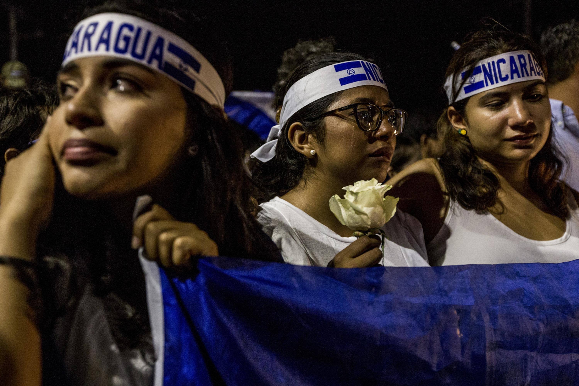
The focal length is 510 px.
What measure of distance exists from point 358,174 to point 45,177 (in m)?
1.23

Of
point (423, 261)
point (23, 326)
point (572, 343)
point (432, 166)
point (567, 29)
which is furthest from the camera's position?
point (567, 29)

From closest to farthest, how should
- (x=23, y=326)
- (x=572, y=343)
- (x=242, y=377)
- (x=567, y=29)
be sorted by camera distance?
1. (x=23, y=326)
2. (x=242, y=377)
3. (x=572, y=343)
4. (x=567, y=29)

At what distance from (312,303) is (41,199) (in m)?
0.80

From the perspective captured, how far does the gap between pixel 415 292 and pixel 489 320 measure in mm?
278

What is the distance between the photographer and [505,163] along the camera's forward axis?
2566mm

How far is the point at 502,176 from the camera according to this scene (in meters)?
2.59

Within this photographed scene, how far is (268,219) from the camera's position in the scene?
1969mm

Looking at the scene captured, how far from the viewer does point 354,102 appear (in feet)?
6.93

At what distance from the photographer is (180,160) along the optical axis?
1462mm

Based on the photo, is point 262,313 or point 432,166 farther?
point 432,166

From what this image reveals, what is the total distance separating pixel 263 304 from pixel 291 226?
1.78 ft

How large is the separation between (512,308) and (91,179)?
1.43 m

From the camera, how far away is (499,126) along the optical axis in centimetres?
243

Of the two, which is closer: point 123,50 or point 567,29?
point 123,50

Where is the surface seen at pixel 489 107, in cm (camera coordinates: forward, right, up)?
(247, 96, 41)

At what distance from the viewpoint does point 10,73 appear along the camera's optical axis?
3.76 meters

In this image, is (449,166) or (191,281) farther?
(449,166)

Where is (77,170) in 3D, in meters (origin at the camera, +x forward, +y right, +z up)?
(1.33, -0.55, 0.06)

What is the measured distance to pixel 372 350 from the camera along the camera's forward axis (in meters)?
1.58

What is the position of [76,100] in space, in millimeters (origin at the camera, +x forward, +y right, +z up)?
(1317, -546, 237)

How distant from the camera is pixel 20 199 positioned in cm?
129

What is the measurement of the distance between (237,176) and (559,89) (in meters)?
2.84
